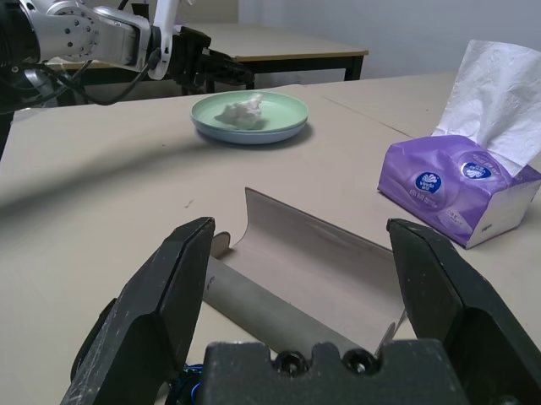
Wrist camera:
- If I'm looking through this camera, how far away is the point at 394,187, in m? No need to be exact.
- 0.37 meters
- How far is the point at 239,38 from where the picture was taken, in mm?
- 1559 millimeters
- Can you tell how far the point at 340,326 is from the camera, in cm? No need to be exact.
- 24 centimeters
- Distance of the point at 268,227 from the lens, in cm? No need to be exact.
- 30 centimeters
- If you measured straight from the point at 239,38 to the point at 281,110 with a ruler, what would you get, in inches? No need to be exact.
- 45 inches
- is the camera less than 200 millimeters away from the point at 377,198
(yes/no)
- no
